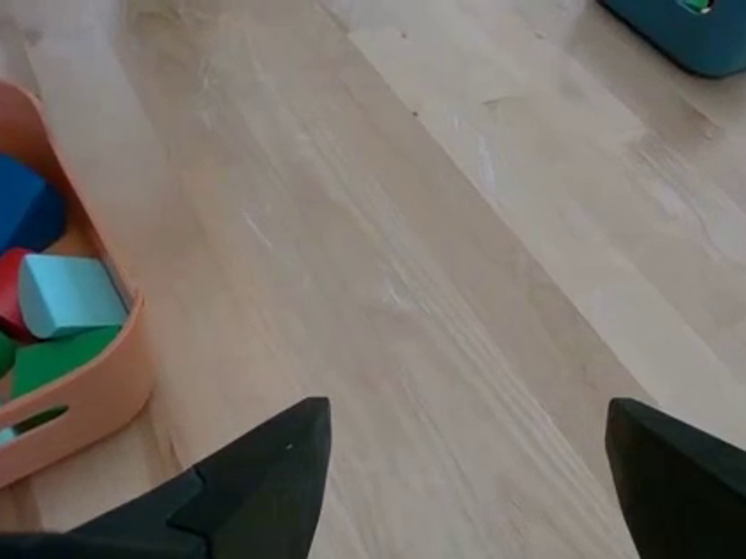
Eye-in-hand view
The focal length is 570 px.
what correction lines the end effector up with the blue block at <14, 201>? horizontal and vertical
A. right: 178 mm, up: 18 mm
B. left: 178 mm, up: 18 mm
B.
what correction lines the end effector up with the grey-blue plastic bin at <718, 43>? horizontal and vertical
A. right: 191 mm, down: 95 mm
B. right: 191 mm, up: 95 mm
C. left: 191 mm, up: 95 mm
D. left: 191 mm, down: 95 mm
B.
How far ahead of the fingertips is the blue block at <14, 201>, measured along the gripper's pointing direction?
A. 214 mm
B. 141 mm
C. 93 mm
B.
How far does the hand need to go straight ahead to be even with the grey-blue plastic bin at <718, 43>?
A. 327 mm
B. 229 mm
A.
